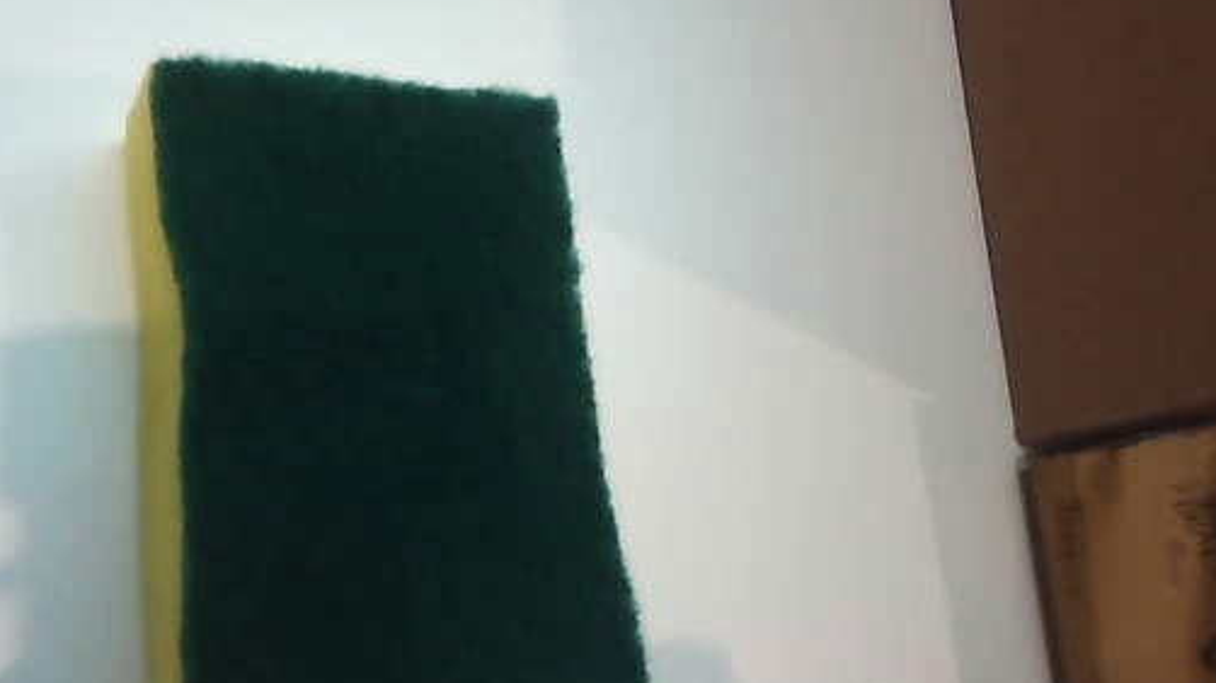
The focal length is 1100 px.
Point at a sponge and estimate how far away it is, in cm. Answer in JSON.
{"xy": [381, 551], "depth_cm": 15.7}
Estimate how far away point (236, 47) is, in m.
0.20
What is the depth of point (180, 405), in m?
0.15
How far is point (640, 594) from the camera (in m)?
0.21
